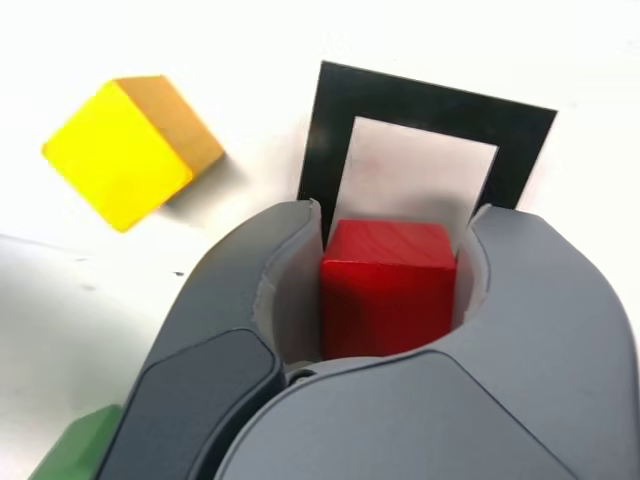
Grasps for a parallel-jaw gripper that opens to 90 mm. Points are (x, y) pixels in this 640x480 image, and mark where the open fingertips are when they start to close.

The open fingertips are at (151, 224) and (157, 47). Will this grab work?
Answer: Yes

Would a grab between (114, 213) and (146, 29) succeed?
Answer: Yes

